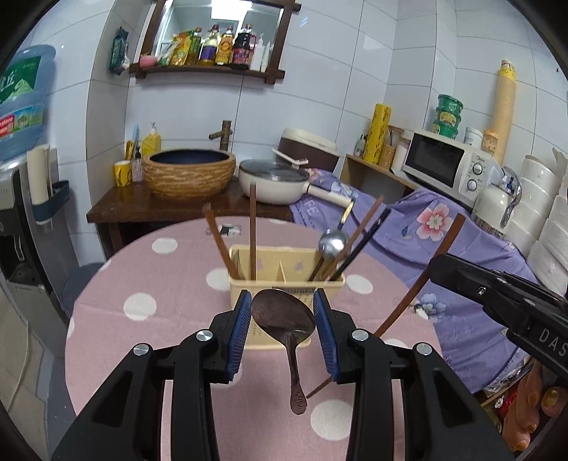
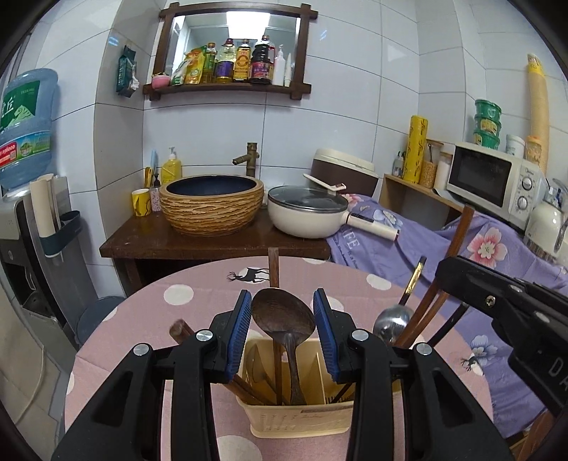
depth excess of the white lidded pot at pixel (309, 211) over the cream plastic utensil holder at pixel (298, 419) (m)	0.501
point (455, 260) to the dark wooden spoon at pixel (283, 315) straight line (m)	0.100
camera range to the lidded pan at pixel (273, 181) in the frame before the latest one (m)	0.737
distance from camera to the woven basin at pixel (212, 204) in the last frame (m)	0.594
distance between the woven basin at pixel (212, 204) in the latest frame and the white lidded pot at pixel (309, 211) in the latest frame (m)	0.284
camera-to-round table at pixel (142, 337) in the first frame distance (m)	0.277
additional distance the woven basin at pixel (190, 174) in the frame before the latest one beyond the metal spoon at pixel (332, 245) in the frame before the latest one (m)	0.351
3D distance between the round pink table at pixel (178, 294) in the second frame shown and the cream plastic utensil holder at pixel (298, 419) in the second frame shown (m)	0.374
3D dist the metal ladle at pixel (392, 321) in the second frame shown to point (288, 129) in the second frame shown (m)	0.964
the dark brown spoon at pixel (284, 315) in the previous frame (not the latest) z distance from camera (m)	0.120
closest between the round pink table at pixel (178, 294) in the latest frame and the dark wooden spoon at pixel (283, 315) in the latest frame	dark wooden spoon
